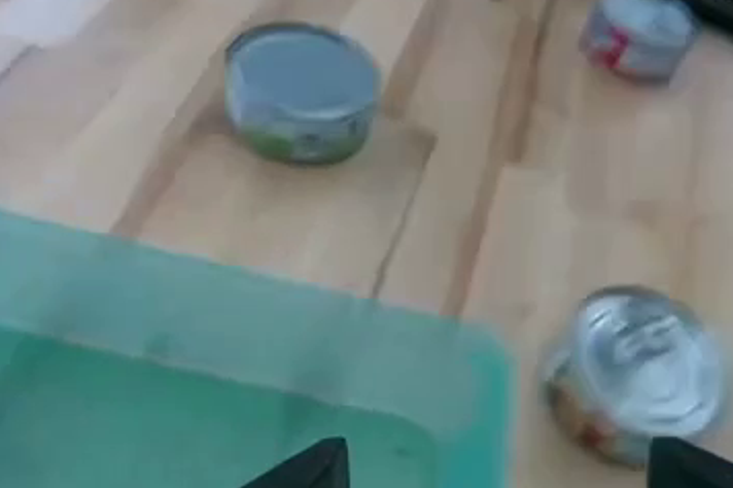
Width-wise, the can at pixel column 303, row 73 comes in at 3.2 in.
